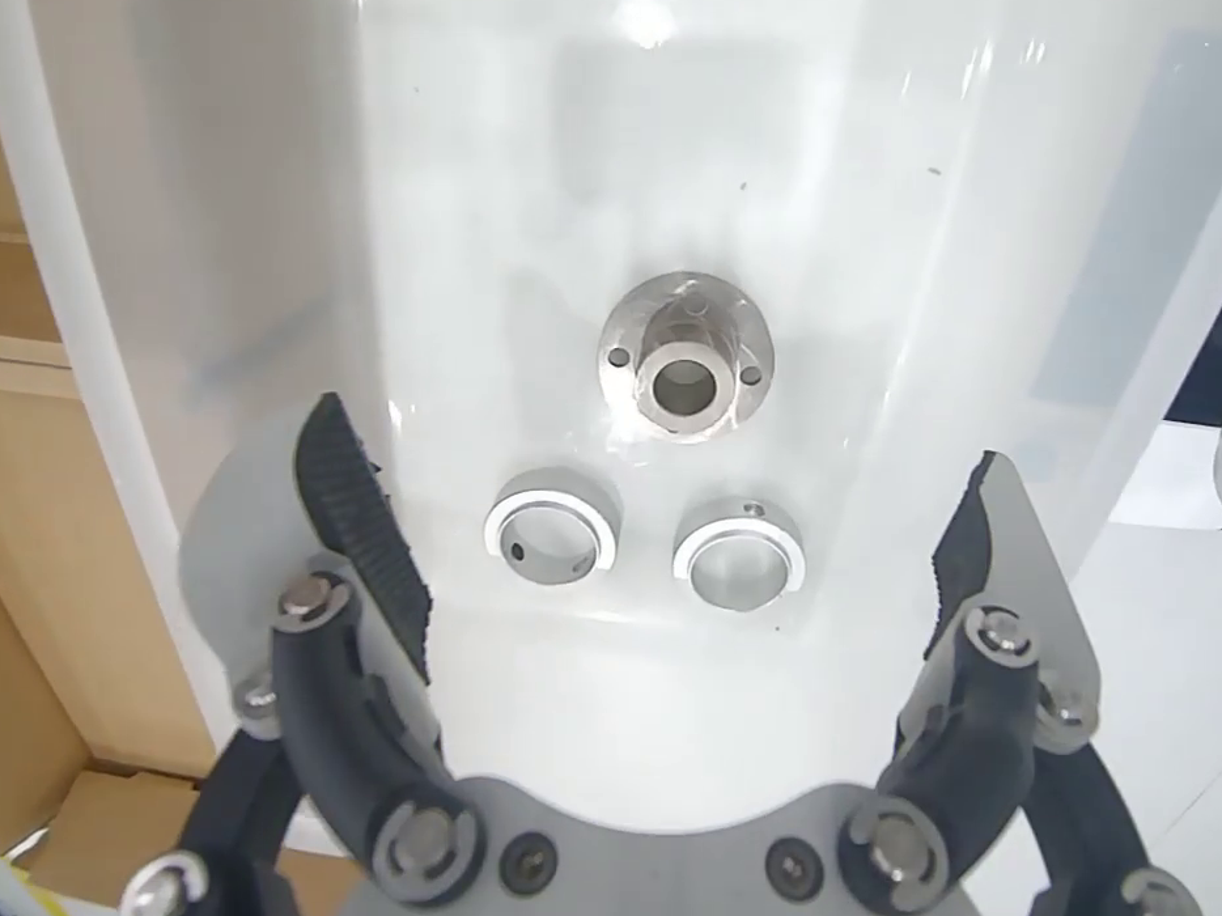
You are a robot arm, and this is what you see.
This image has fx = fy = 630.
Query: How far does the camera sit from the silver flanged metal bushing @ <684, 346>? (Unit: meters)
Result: 0.180
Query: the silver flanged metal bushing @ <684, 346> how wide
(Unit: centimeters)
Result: 5.7
